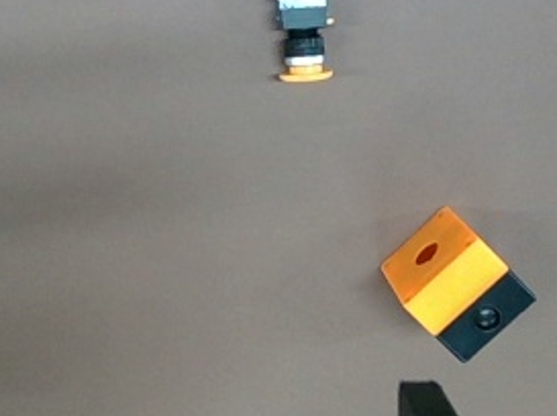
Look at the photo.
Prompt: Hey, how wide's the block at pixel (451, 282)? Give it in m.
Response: The width of the block at pixel (451, 282) is 0.093 meters.

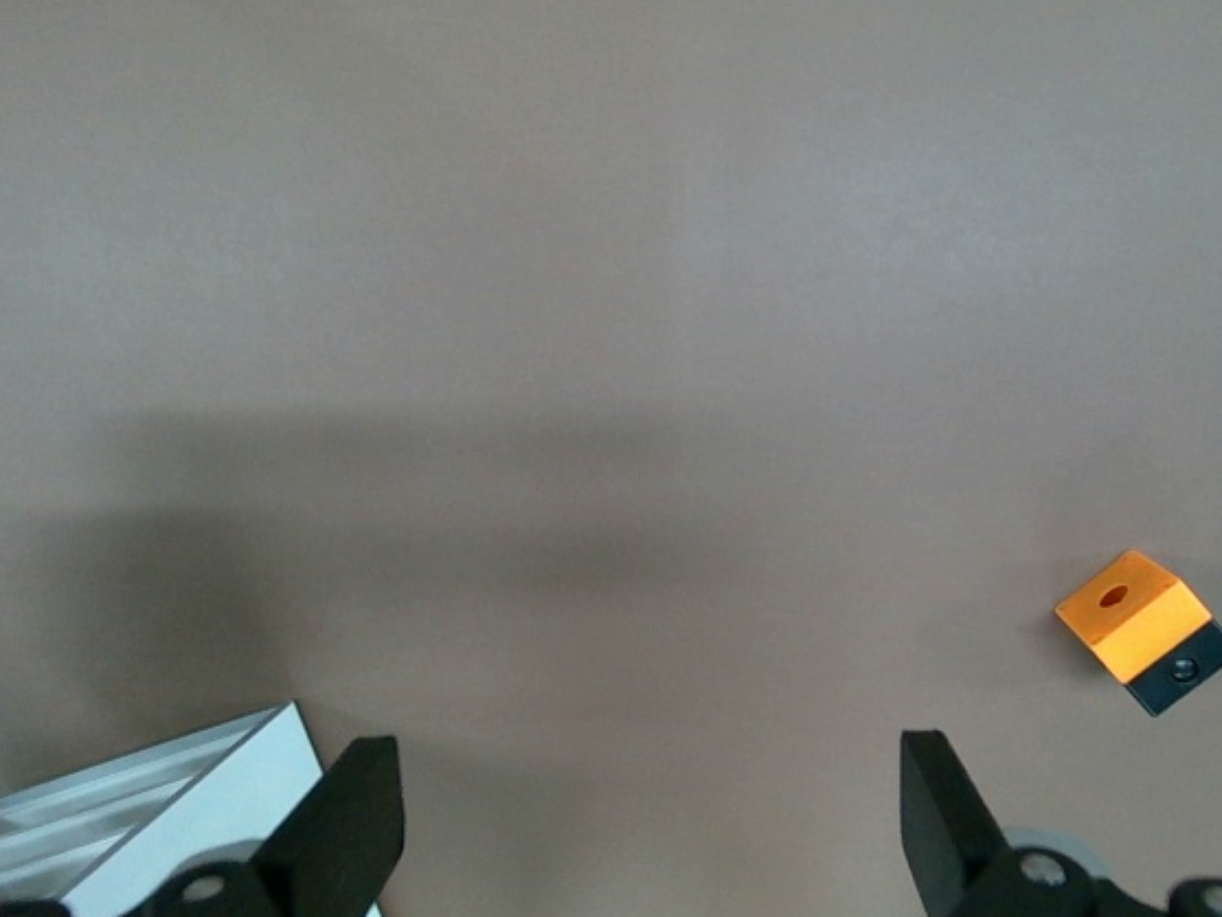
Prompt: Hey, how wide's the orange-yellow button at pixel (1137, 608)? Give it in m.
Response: The width of the orange-yellow button at pixel (1137, 608) is 0.070 meters.

